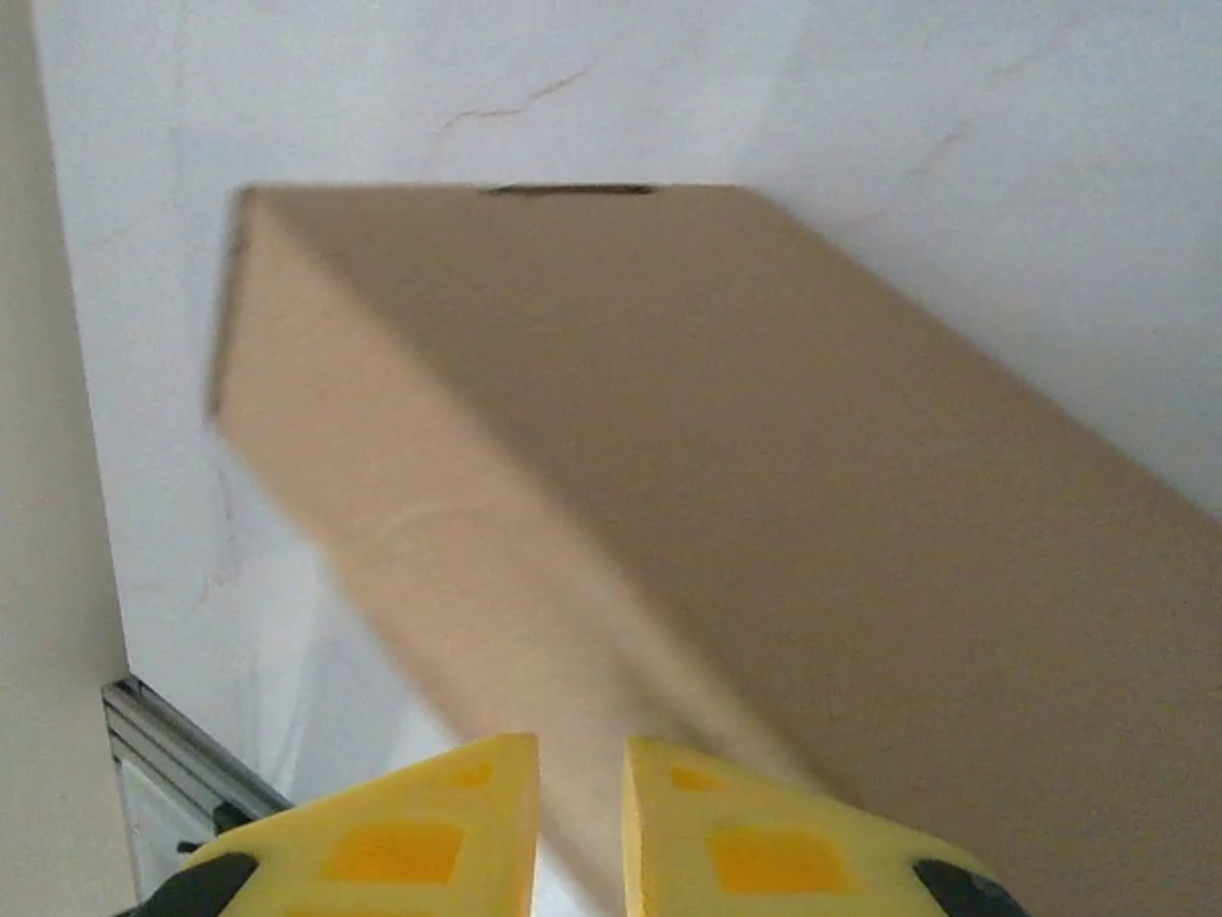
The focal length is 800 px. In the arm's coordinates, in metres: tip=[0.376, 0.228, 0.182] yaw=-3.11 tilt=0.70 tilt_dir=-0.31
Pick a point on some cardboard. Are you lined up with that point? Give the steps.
Cardboard: at (640, 466)
Where the gripper would land if lowered vertically: (615, 745)
Offset right in the picture ≈ -0.008 m (measured in the arm's xy plane; from this camera angle, the point appears right of the landing spot)
Offset up in the picture ≈ 0.031 m
Picture right, in the arm's axes = (cos(yaw), sin(yaw)) = (cos(-3.11), sin(-3.11)) = (-1.000, -0.032)
Picture up, in the arm's axes = (-sin(yaw), cos(yaw)) = (0.032, -1.000)
Move = offset right × picture right + offset up × picture up = -0.008 × (-1.000, -0.032) + 0.031 × (0.032, -1.000) = (0.009, -0.031) m
New position = tip + move = (0.376, 0.228) + (0.009, -0.031) = (0.385, 0.197) m
Distance to move = √(0.009² + (-0.031)²) = 0.032 m
Lined up (within 0.02 m)? 0.032 ≥ 0.02, so no
